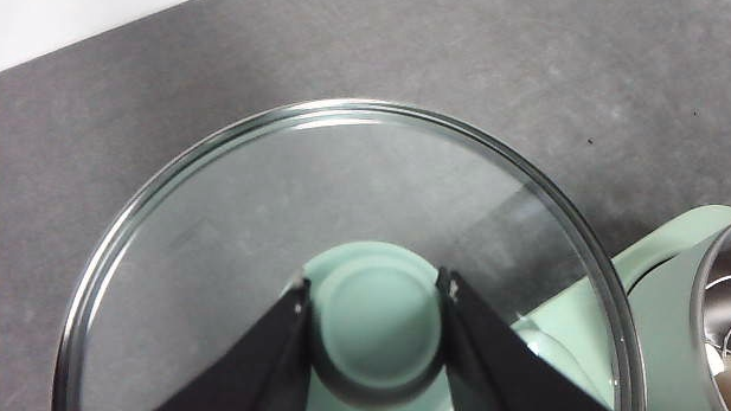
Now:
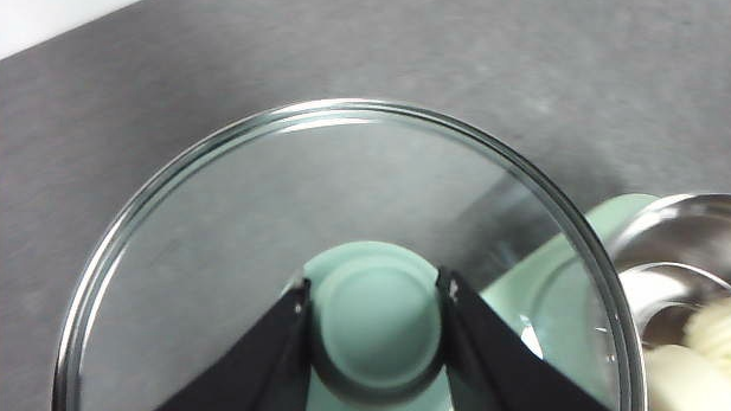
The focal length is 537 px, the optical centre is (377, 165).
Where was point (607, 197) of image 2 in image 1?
[682, 207]
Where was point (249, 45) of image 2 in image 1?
[326, 38]
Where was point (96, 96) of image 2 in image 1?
[178, 80]
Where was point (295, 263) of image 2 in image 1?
hidden
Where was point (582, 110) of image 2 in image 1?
[656, 119]
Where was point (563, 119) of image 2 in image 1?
[637, 126]
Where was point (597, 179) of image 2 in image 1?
[672, 189]
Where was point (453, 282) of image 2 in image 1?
on the gripper
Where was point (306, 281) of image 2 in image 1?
on the gripper
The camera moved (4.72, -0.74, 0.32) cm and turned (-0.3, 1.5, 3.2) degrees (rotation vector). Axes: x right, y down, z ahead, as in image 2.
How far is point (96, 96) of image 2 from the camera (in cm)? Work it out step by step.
Same point in image 1: (178, 80)
Lens distortion: small
Without the rotation = (178, 80) rotated by (0.3, -1.5, -3.2) degrees = (157, 88)
Disparity in x = 157 - 96 = 61 px
Pixels from centre = 157 - 377 = -220 px
Depth = (focal length × move right - pixels from centre × move ahead) / disparity = (537 × 4.72 - (-220) × 0.32) / 61 = (2534.64 - (-70.4)) / 61 = 2605.04 / 61 = 42.7 cm
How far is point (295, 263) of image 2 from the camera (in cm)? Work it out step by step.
Same point in image 1: hidden, so can't triangulate
Depth ≈ 39.6 cm
